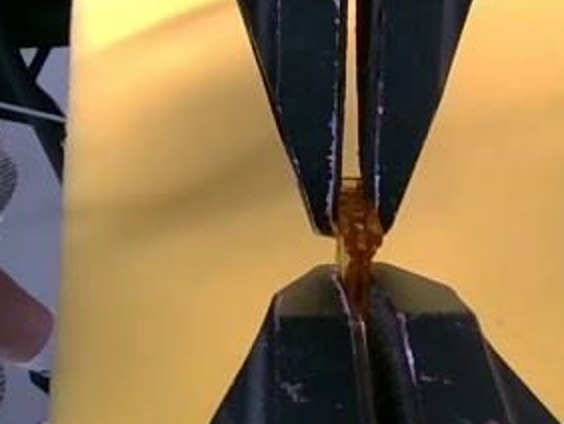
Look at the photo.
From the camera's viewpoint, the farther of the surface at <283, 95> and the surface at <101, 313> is the surface at <101, 313>.
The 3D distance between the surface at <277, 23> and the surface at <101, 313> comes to 8.4 inches.
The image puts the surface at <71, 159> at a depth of 13.4 inches.
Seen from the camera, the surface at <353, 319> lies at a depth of 3.0 inches.
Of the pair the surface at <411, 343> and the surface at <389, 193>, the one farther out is the surface at <389, 193>.
